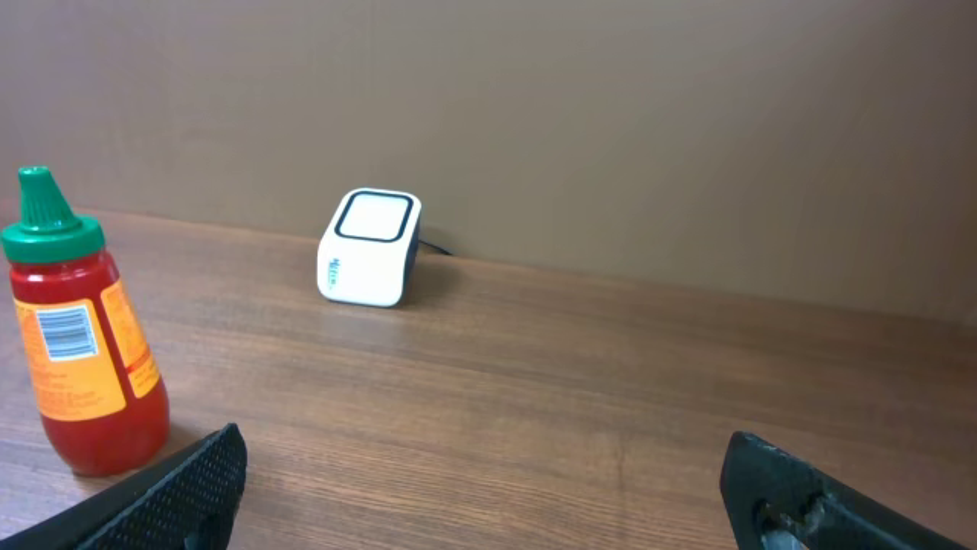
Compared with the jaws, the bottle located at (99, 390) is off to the left.
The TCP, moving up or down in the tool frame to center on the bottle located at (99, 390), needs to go 0.10 metres down.
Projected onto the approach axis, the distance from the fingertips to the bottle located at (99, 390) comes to 0.15 metres.
